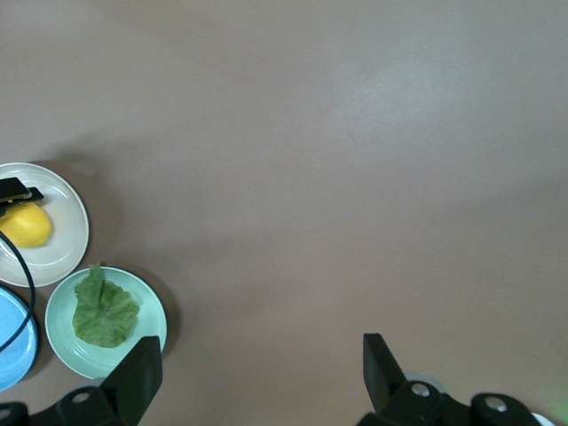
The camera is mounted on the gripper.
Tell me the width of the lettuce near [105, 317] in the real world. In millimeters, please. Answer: 116 mm
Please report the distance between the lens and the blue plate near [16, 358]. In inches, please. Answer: 23 in
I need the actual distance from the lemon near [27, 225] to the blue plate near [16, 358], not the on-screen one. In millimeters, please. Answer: 246 mm
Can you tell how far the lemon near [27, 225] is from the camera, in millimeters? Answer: 508 mm
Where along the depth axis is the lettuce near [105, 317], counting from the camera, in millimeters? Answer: 562 mm
